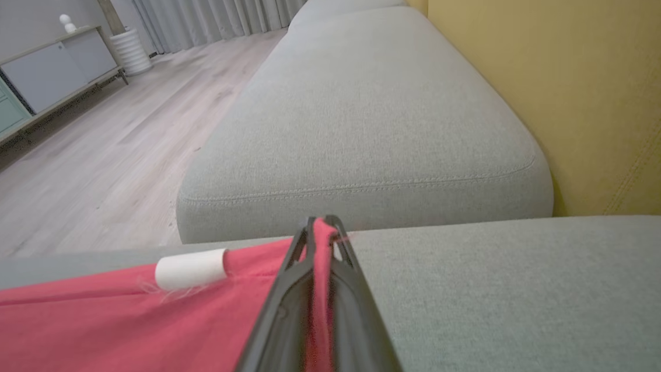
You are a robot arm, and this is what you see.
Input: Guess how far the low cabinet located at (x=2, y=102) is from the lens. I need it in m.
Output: 1.537 metres.
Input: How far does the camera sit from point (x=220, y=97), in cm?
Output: 178.8 centimetres.
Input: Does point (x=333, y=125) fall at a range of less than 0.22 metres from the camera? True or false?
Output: False.
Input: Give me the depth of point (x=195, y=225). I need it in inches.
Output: 16.6 inches.
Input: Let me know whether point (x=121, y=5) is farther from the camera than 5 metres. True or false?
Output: False.
